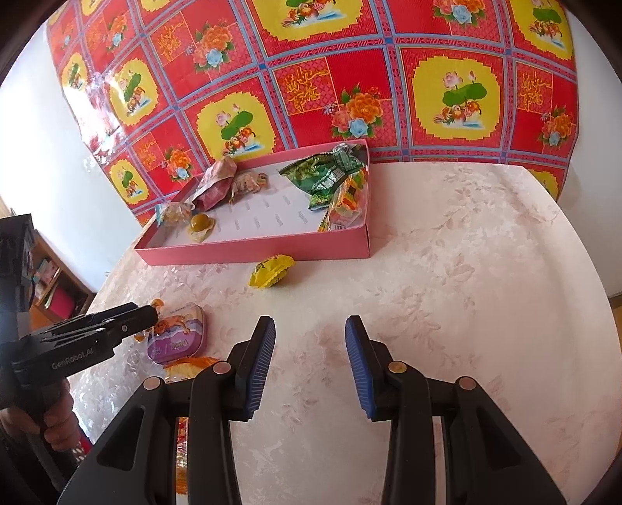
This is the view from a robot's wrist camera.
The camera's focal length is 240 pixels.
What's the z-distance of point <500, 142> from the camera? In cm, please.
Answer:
Somewhere near 20.7 centimeters.
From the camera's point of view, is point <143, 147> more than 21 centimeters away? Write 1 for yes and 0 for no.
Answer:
1
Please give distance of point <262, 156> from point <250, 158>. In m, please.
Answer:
Approximately 0.020 meters.
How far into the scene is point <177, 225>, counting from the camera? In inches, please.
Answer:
Somewhere near 12.0 inches.
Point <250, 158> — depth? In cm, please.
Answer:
Around 31.5 centimeters.
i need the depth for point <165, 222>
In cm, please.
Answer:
26.8 centimeters from the camera.
